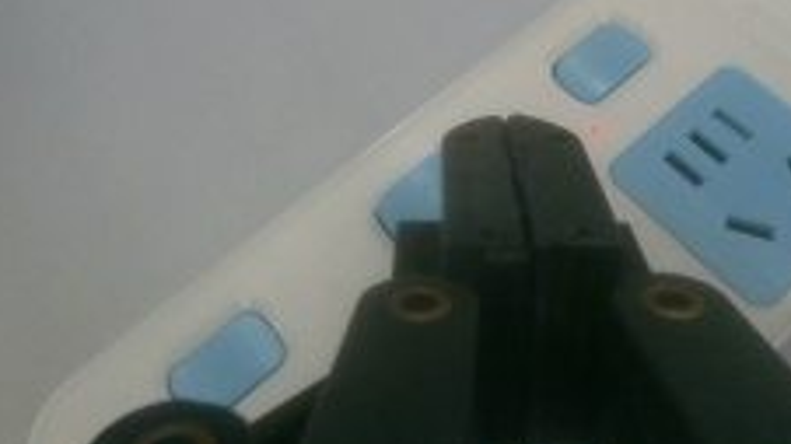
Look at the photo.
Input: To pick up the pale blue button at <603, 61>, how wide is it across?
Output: 1.1 cm
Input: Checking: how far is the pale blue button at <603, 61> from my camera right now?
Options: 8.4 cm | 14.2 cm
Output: 14.2 cm
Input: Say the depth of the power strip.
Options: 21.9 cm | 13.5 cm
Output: 13.5 cm
